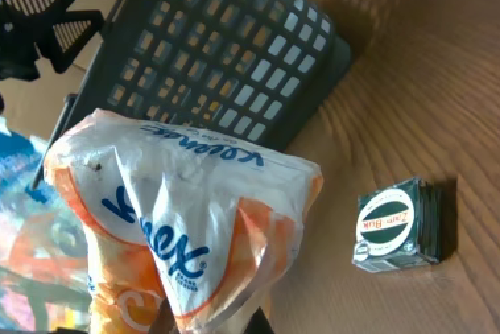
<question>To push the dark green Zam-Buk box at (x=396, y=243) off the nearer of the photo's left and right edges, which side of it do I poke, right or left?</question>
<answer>Left.</answer>
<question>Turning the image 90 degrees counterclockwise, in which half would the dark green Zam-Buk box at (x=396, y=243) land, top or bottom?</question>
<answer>Top.</answer>
